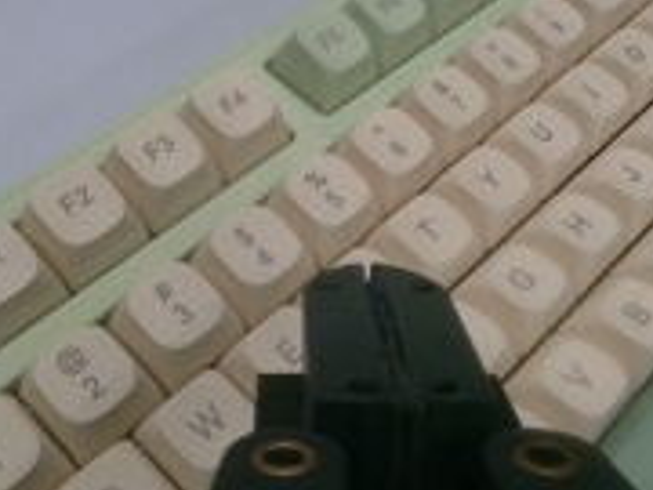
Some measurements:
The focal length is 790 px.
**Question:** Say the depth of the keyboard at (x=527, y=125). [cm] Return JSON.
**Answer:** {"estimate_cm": 16.9}

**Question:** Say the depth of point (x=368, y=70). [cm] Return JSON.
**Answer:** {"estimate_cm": 17.2}

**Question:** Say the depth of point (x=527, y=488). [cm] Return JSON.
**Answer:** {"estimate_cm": 6.2}

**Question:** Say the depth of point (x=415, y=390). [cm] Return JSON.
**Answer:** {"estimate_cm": 7.2}

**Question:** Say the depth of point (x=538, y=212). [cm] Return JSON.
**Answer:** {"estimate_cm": 16.2}

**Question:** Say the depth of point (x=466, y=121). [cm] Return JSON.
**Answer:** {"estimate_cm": 16.5}

